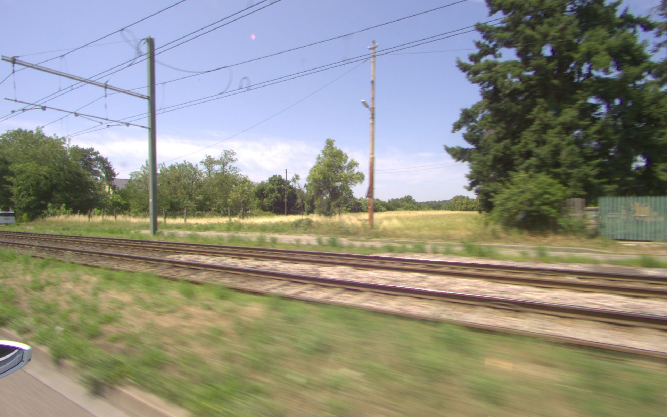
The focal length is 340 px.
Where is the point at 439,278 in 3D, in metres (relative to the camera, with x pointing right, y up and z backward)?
(2.46, -1.41, -7.90)

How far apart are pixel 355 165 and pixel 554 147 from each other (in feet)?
90.0

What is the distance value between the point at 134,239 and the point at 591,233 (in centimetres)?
2173

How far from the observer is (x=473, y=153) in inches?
920

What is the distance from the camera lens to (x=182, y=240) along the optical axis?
16846 mm

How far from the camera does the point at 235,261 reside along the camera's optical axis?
9575mm

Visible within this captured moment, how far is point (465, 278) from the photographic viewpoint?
24.5 ft

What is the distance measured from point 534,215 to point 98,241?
2055cm

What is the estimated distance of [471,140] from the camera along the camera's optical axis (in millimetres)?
23599

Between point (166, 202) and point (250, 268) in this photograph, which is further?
point (166, 202)

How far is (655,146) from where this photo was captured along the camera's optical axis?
18.5 m

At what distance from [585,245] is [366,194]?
423 inches

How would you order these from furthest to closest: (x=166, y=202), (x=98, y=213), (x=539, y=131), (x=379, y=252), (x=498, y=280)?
(x=166, y=202), (x=98, y=213), (x=539, y=131), (x=379, y=252), (x=498, y=280)

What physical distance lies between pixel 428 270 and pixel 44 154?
59976 millimetres

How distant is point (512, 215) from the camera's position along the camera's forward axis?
16348mm

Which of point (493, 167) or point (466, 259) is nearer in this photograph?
point (466, 259)

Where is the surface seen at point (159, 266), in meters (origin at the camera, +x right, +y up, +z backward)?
(-4.99, -1.41, -9.78)

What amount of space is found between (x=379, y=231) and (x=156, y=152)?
13.4 metres

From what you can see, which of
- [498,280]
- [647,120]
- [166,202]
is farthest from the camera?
[166,202]

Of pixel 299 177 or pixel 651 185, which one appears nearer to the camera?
pixel 651 185

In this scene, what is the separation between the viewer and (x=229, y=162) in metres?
69.6

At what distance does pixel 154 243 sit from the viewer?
54.3 ft

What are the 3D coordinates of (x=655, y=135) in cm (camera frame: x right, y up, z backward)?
(1742, 413, -1849)
